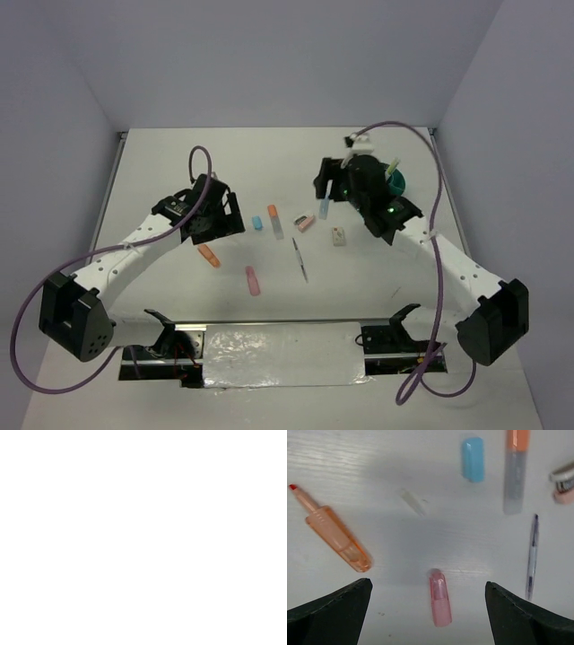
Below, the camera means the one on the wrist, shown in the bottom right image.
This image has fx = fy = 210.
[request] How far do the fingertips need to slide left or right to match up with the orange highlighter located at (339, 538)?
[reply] Left 9.8 centimetres
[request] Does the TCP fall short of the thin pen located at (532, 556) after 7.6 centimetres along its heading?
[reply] Yes
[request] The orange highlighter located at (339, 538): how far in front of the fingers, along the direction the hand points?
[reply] About 8.1 centimetres
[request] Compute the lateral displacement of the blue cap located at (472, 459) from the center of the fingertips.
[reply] Right 4.5 centimetres
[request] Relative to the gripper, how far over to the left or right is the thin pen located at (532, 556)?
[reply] Right 14.7 centimetres
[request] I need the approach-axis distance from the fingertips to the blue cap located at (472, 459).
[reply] About 14.8 centimetres
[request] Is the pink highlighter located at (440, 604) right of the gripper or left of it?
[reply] Right
